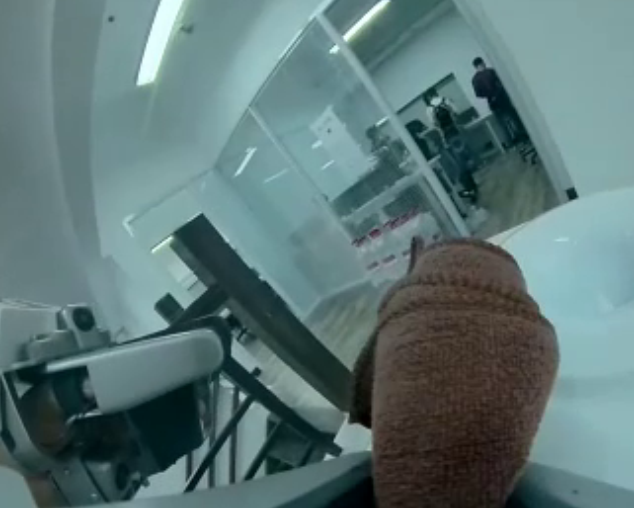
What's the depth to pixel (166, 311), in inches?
91.8 in
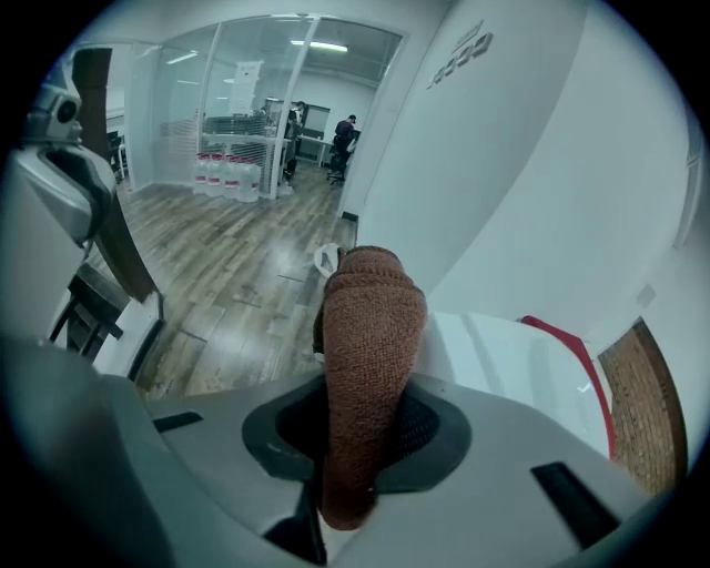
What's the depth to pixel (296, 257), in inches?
52.2 in
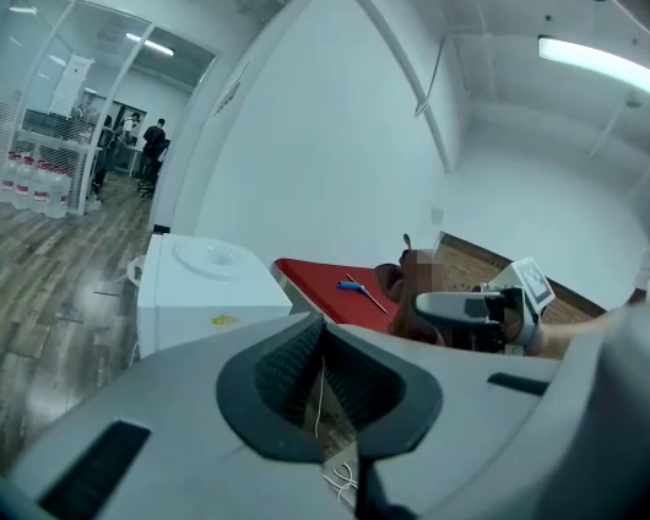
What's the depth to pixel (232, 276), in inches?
13.8 in
